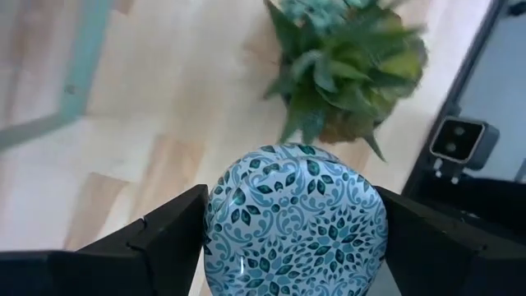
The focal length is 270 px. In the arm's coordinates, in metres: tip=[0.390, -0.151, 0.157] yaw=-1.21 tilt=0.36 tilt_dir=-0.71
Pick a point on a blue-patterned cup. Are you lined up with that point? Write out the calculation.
Blue-patterned cup: pixel (294, 222)
Spot straight below the gripper: (289, 197)
Gap right in the image: about -0.012 m
Gap up in the image: about 0.003 m
Image right, in the arm's axes = (cos(yaw), sin(yaw)) = (cos(-1.21), sin(-1.21)) = (0.353, -0.936)
Image up, in the arm's axes = (-sin(yaw), cos(yaw)) = (0.936, 0.353)
Move = gap right * image right + gap up * image up = -0.012 * (0.353, -0.936) + 0.003 * (0.936, 0.353) = (-0.001, 0.012) m
Target = tip + move = (0.390, -0.151) + (-0.001, 0.012) = (0.389, -0.139) m
Distance to move = sqrt((-0.001)^2 + 0.012^2) = 0.012 m
Lined up (within 0.02 m)? 0.012 < 0.02, so yes
